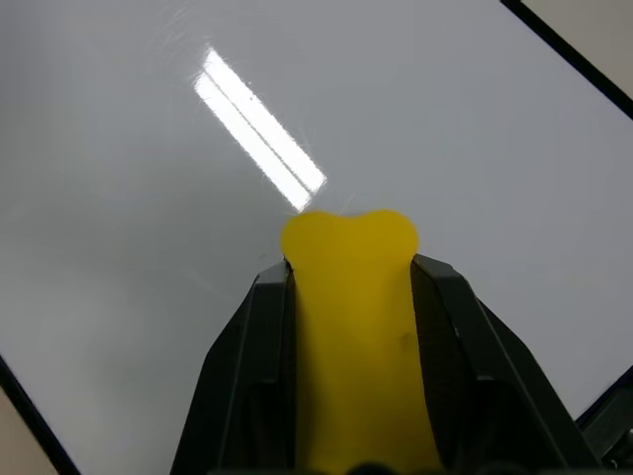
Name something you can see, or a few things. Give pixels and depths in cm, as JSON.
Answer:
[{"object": "yellow eraser", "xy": [354, 326], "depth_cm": 8.8}]

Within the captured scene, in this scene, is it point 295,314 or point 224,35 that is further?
point 224,35

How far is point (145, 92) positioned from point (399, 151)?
0.263ft

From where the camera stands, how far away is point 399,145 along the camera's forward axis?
0.121 meters

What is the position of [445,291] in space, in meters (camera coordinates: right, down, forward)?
(0.026, 0.011, 0.077)

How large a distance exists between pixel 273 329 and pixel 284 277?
0.019m

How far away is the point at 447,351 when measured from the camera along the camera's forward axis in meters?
0.069

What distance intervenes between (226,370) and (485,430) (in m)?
0.044

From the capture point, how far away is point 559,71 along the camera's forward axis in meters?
0.120

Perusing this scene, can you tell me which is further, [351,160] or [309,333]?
[351,160]

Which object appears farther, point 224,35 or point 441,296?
point 224,35

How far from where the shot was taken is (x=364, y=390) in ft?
0.274

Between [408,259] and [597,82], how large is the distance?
0.285ft

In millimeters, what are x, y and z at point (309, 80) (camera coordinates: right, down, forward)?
(-1, -49, 122)

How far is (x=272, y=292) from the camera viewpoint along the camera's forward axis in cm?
7.9

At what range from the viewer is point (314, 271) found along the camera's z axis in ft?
0.302

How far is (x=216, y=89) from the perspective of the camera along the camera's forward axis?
0.120m

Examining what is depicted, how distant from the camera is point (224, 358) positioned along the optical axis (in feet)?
0.215
